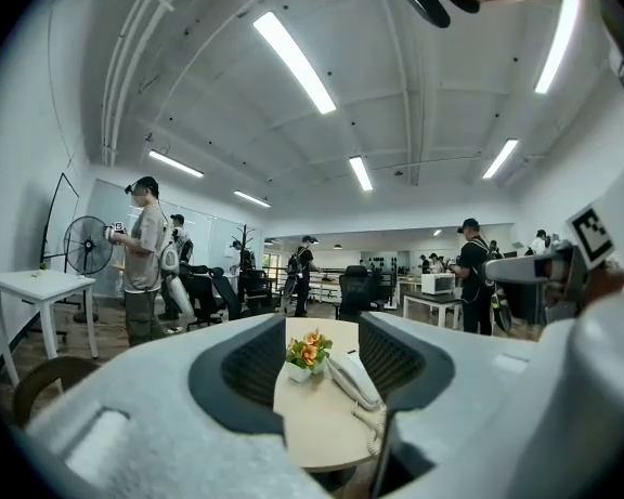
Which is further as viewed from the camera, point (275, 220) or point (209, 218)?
point (275, 220)

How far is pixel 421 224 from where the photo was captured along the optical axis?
368.2cm

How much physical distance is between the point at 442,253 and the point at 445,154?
341.1 centimetres

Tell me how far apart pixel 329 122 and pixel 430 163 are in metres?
2.577

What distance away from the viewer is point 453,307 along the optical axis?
296.9 cm

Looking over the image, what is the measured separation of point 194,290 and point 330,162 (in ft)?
12.677

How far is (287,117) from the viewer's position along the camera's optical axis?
2412 mm

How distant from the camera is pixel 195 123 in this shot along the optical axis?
2.416 metres

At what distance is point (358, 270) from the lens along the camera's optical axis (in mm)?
2380

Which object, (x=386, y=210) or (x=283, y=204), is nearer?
(x=386, y=210)

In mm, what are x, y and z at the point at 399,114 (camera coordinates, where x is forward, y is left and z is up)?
(2007, -1451, 2287)

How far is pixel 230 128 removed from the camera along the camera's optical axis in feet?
8.700

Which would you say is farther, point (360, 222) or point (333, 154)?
point (360, 222)

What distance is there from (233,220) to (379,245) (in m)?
4.919

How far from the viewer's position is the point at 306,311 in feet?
11.953

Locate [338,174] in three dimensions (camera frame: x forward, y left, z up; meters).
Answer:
(4.239, -0.726, 2.092)

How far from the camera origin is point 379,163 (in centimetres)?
345.5

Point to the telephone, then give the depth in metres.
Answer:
[352, 376], 0.416 metres
